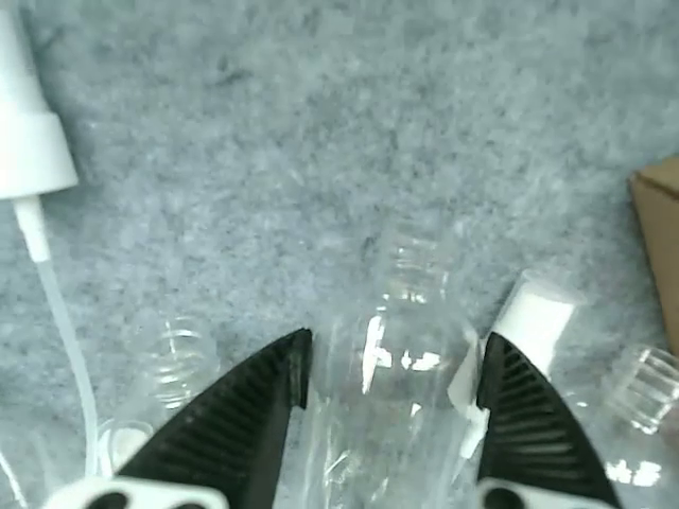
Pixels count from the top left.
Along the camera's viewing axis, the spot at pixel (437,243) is 0.13 meters out.
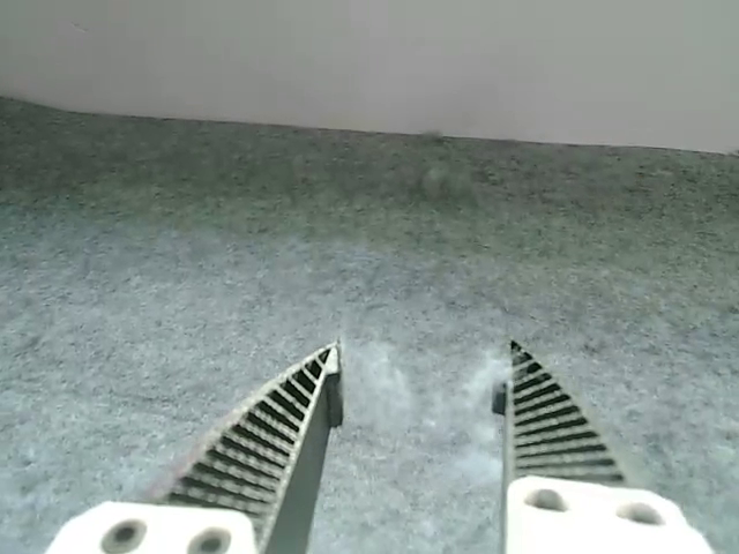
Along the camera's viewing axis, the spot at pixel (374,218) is 0.36 meters out.
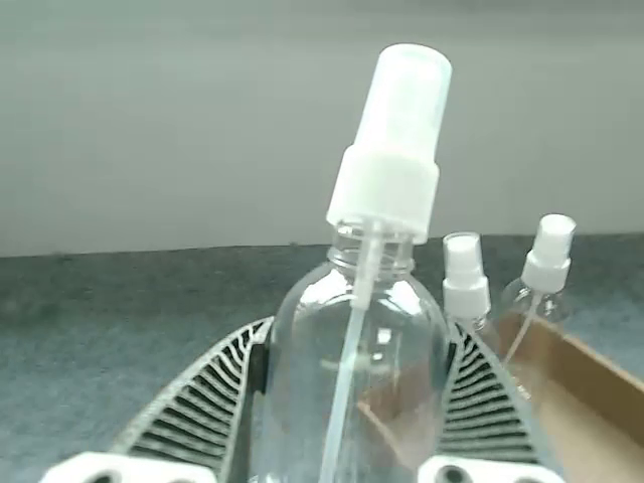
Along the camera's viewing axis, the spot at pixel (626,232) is 0.49 meters out.
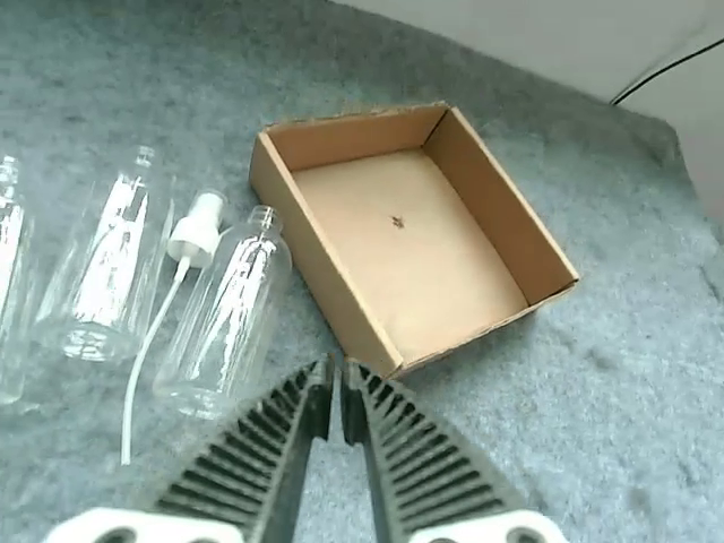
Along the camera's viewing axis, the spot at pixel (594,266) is 0.40 meters out.
